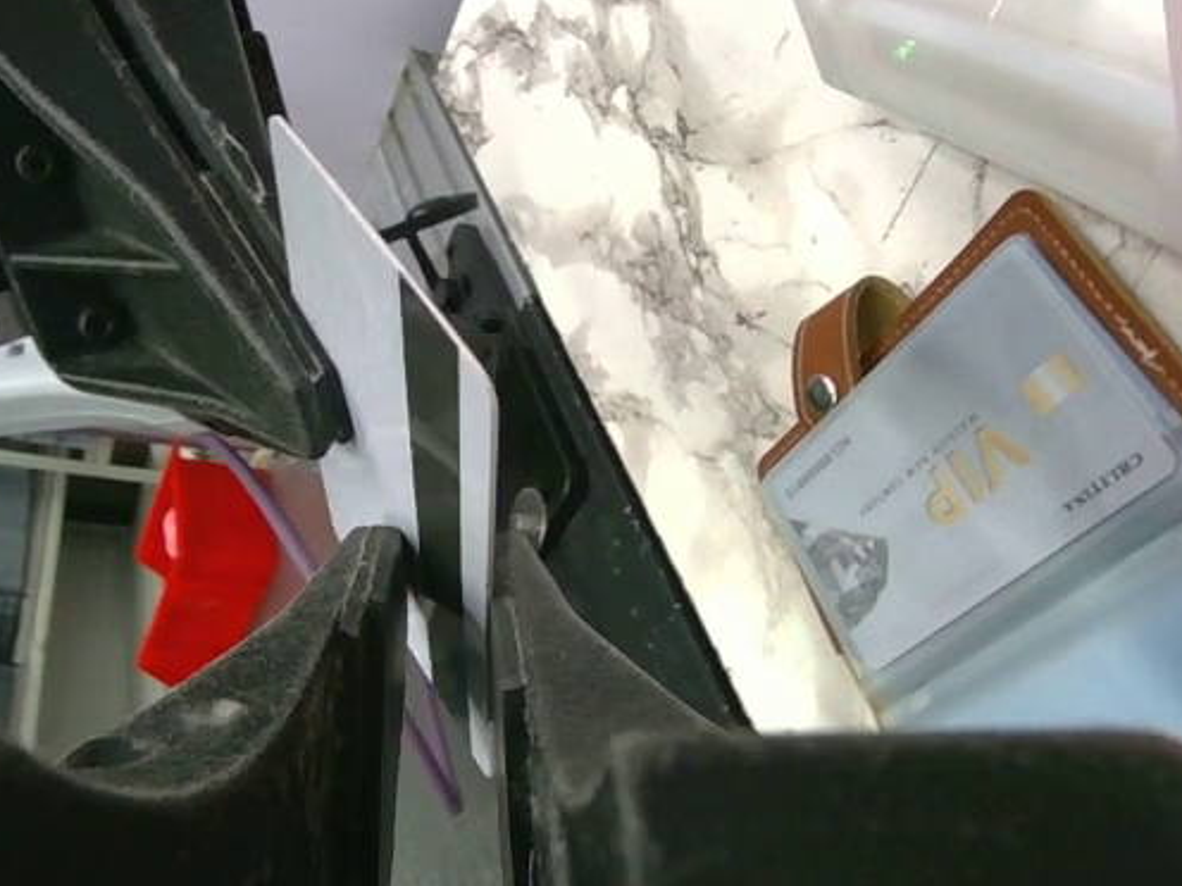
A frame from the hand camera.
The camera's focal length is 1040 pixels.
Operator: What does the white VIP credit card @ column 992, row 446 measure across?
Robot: Just about 5.5 cm.
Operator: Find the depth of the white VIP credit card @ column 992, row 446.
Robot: Approximately 21.5 cm.
